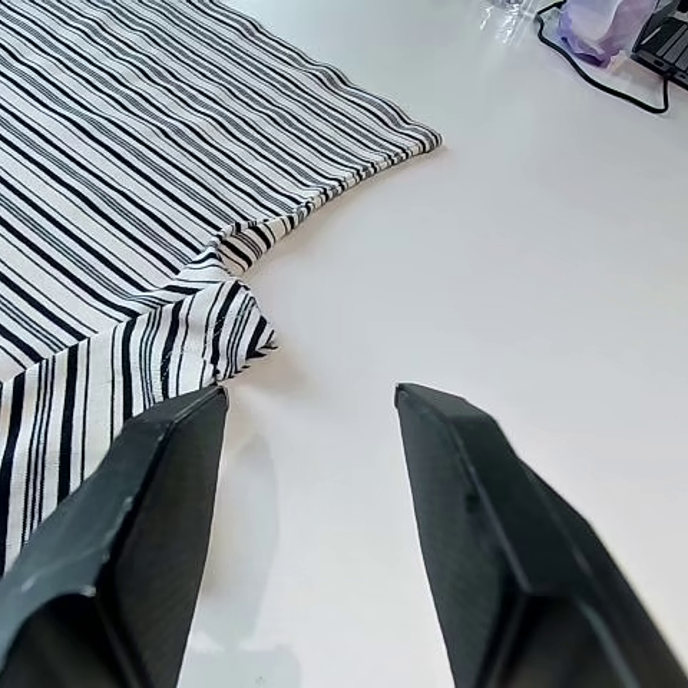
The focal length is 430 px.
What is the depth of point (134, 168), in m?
0.240
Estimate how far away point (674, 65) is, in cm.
53.0
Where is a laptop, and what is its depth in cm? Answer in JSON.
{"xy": [674, 49], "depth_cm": 56.2}
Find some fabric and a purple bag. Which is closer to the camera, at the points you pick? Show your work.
Fabric: at (82, 165), depth ≈ 23.2 cm
Purple bag: at (598, 29), depth ≈ 48.9 cm
Compare the depths: 23.2 < 48.9
Closer to the camera: fabric
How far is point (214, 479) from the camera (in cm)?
9.3
